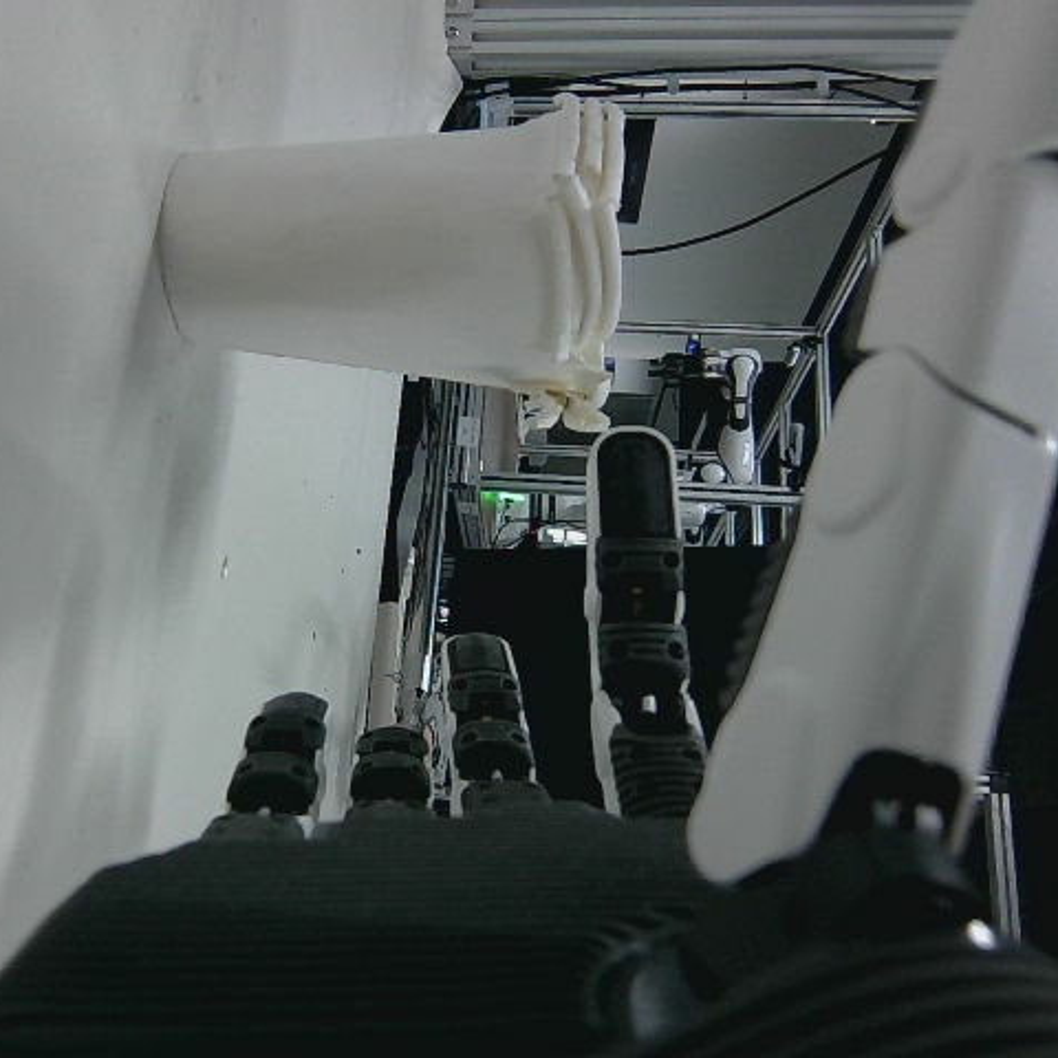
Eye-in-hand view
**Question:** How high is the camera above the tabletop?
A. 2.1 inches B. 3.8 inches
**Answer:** B

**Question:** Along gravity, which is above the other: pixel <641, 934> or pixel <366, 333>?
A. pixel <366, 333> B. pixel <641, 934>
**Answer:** B

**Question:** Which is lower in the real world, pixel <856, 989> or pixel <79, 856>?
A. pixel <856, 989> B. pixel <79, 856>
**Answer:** B

